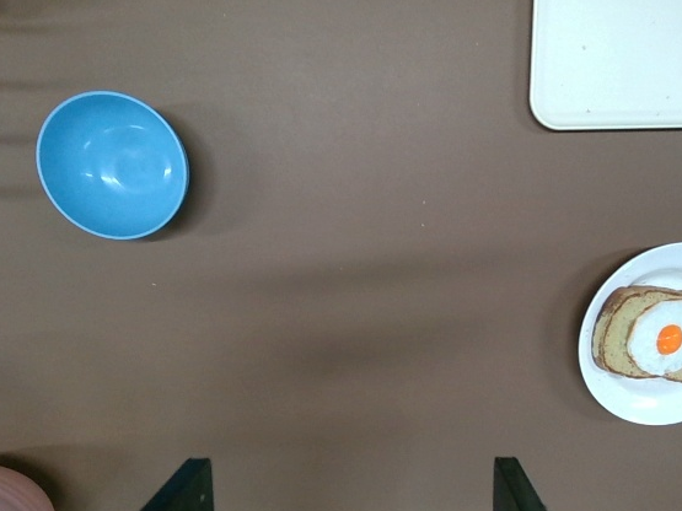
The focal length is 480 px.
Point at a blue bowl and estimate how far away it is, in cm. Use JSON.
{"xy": [112, 160], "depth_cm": 47.7}
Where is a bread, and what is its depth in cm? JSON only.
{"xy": [628, 304], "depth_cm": 52.3}
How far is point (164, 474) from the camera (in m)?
0.579
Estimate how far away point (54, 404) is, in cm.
54.9
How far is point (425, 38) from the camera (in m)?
0.480
